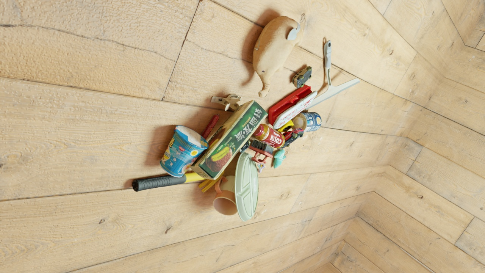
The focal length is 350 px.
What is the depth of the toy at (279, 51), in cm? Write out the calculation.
Edge pixels: (301, 27), (258, 95)
Real size: about 22.1 cm
Apparent size = sqrt((301 - 258)^2 + (95 - 27)^2) = 80 px
Depth = focal length * real size / apparent size = 350 * 22.1 / 80 = 96.7 cm
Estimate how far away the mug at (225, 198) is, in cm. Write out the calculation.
Edge pixels: (222, 176), (225, 215)
Real size: about 12.6 cm
Apparent size = sqrt((225 - 222)^2 + (215 - 176)^2) = 39 px
Depth = focal length * real size / apparent size = 350 * 12.6 / 39 = 113.1 cm
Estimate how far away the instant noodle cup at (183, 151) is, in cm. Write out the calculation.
Edge pixels: (196, 131), (163, 169)
Real size: about 12.9 cm
Apparent size = sqrt((196 - 163)^2 + (169 - 131)^2) = 50 px
Depth = focal length * real size / apparent size = 350 * 12.9 / 50 = 90.3 cm
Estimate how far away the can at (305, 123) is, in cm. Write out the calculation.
Edge pixels: (292, 121), (321, 121)
Real size: about 11.1 cm
Apparent size = 321 - 292 = 29 px
Depth = focal length * real size / apparent size = 350 * 11.1 / 29 = 134.0 cm
